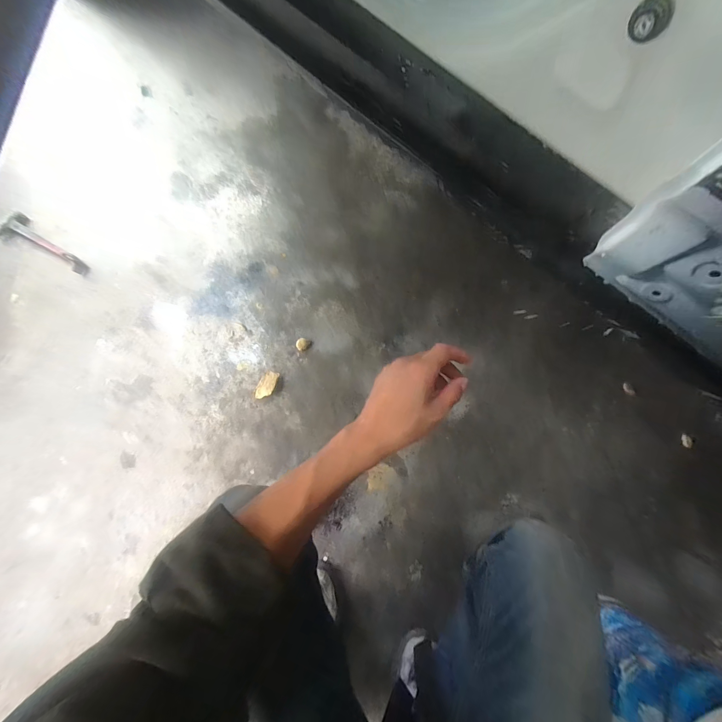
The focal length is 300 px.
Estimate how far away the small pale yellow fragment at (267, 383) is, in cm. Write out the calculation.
Opposite edges: (272, 371), (259, 399)
True size ≈ 7.0 cm
Size in pixels = √((272 − 259)² + (399 − 371)²) = 31 px
Depth = focal length × true size / size in pixels = 300 × 7.0 / 31 = 67.7 cm
